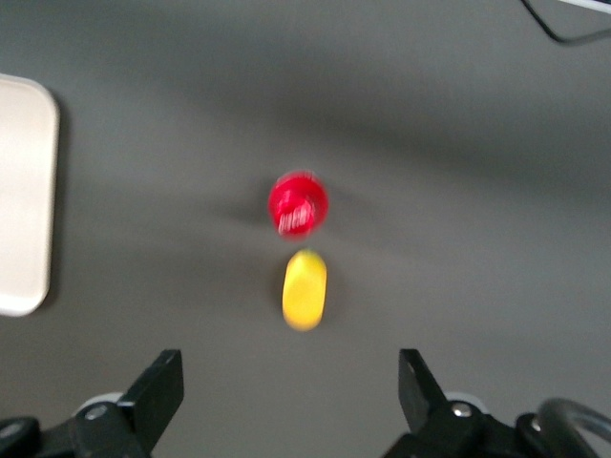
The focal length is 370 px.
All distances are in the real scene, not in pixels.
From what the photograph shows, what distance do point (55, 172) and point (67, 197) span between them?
30mm

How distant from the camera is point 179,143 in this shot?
1.298 ft

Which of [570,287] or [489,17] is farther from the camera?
[570,287]

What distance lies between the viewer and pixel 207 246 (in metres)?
0.411

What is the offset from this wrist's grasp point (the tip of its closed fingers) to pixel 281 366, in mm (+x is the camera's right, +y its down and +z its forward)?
(-24, 108, 276)

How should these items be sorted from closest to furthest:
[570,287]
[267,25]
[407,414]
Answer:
[407,414]
[267,25]
[570,287]

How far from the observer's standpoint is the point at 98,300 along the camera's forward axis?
1.375 feet

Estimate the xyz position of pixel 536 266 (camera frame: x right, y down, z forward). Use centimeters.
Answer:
(25.8, 4.2, 41.7)

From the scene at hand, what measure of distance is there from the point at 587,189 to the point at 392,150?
8.82 inches

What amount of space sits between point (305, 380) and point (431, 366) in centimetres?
14.8

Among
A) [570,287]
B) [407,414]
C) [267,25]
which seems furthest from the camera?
[570,287]

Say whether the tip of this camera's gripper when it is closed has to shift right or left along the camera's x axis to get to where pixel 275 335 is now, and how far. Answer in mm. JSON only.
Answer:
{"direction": "left", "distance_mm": 30}

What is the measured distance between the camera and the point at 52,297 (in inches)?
16.45

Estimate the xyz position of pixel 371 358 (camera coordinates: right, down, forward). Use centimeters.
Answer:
(7.2, 15.1, 42.9)

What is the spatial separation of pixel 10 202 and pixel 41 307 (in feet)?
0.403

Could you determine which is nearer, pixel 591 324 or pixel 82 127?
pixel 82 127

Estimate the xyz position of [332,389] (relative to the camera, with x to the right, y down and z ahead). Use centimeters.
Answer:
(2.7, 19.0, 43.5)

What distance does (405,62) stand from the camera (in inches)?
15.19

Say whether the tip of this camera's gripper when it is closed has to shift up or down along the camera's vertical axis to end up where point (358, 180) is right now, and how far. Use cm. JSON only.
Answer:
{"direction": "up", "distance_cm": 10.7}

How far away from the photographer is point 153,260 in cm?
41.3

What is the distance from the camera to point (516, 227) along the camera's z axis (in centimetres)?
41.1

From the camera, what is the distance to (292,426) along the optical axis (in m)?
0.442

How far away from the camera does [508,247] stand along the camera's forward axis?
41.4cm

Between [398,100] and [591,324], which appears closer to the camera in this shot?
[398,100]

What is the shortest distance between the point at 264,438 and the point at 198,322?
0.165 metres

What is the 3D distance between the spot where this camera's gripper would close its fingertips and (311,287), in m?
0.219

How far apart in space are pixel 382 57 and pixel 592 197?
0.282 meters
